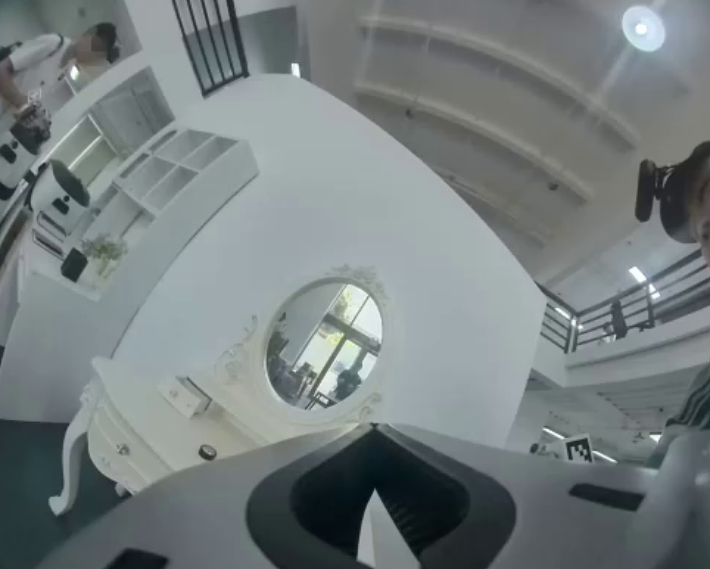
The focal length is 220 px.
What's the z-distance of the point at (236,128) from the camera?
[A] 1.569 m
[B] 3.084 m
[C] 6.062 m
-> [A] 1.569 m
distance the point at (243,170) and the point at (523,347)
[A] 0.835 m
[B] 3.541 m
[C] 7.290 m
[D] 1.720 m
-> [D] 1.720 m
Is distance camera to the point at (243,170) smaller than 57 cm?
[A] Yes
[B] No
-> [B] No
